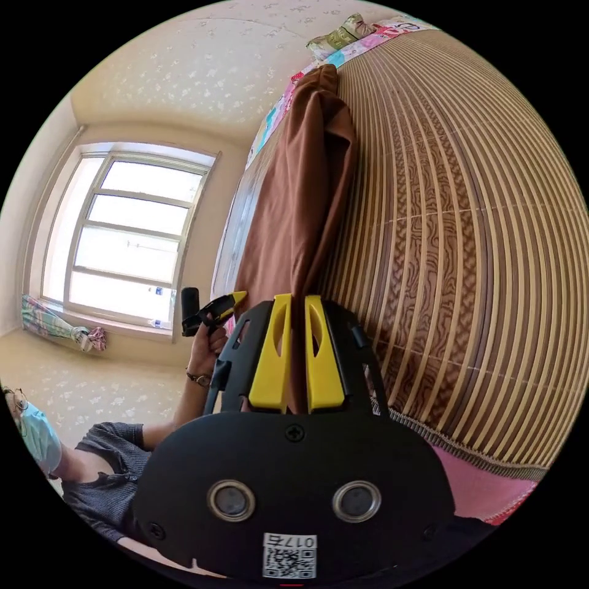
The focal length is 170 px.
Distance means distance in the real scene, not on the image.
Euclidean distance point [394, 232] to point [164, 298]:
1.640 m
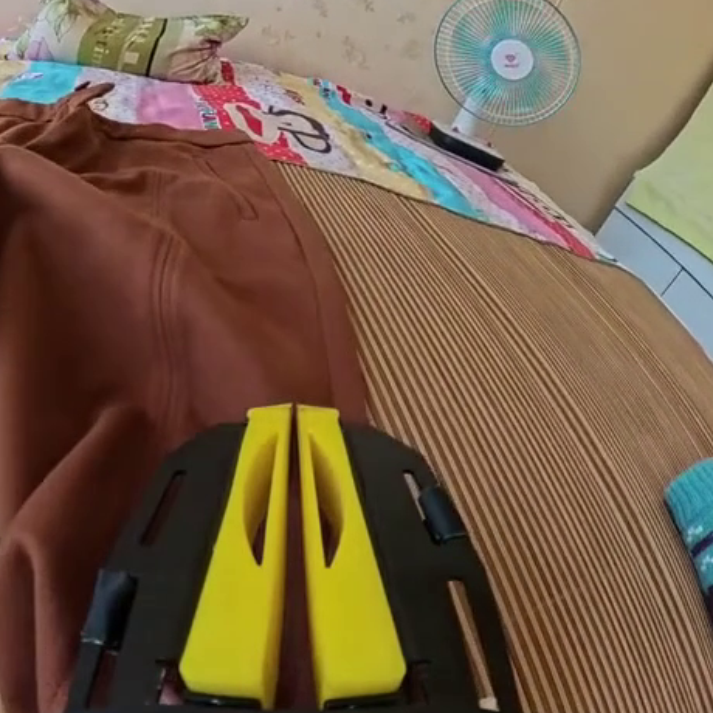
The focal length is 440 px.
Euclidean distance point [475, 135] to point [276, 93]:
0.563 m
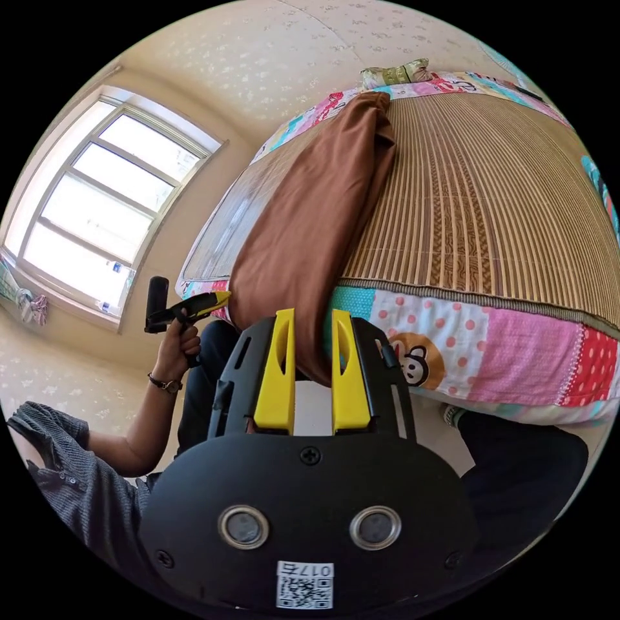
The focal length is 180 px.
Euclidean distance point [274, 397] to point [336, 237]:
0.182 m
